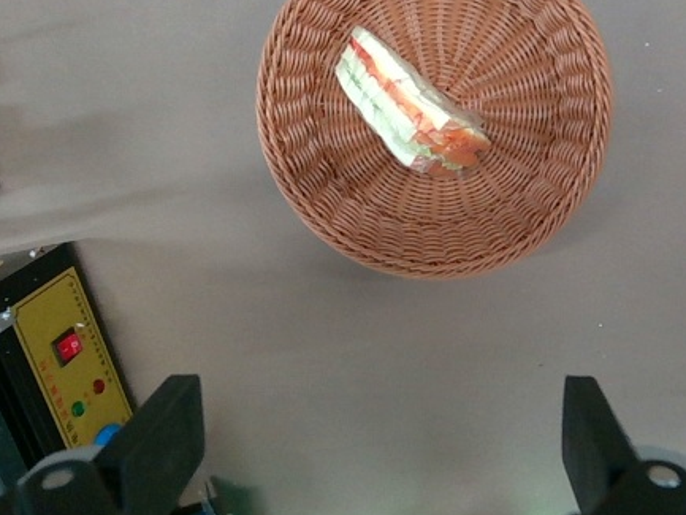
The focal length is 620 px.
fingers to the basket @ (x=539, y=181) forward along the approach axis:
0.39 m
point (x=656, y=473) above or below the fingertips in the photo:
Below
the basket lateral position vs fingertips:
Right 0.11 m
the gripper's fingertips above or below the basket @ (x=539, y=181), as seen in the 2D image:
Below
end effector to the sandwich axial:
0.30 m
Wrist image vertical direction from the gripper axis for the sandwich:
Up
